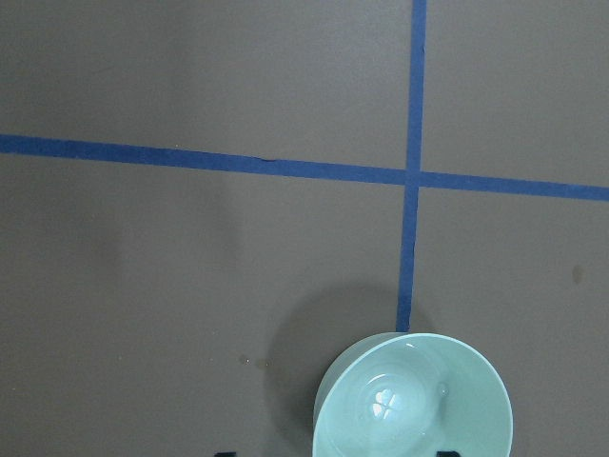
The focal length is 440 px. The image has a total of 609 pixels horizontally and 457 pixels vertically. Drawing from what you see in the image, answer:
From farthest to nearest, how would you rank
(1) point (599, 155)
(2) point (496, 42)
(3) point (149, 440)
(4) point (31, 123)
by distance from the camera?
(1) point (599, 155)
(2) point (496, 42)
(3) point (149, 440)
(4) point (31, 123)

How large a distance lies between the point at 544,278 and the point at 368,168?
0.495ft

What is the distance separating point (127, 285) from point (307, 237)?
0.109 metres

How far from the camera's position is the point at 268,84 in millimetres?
265

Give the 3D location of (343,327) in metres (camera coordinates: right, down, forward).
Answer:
(0.025, 0.062, 0.282)

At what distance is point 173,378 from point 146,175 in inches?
4.75

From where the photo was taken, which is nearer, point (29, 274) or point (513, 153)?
point (29, 274)

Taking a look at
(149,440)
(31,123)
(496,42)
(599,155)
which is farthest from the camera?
(599,155)

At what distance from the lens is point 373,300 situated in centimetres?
28.5

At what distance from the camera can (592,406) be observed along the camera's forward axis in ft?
1.063

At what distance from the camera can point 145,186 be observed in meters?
0.254

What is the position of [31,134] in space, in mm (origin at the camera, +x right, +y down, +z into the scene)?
(-150, -53, 242)

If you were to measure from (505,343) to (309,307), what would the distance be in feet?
0.468

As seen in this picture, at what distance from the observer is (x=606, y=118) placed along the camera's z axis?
1.029 ft

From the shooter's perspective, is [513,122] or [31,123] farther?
[513,122]

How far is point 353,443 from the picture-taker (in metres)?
0.284

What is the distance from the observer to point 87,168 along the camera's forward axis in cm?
24.8

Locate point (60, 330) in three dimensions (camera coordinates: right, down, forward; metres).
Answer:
(-0.138, 0.057, 0.250)

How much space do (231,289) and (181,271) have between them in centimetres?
3.2

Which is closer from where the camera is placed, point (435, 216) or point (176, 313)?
point (176, 313)

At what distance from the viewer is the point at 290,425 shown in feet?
0.915

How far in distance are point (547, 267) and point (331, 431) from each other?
0.613 feet

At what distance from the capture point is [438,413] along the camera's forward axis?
0.965 ft
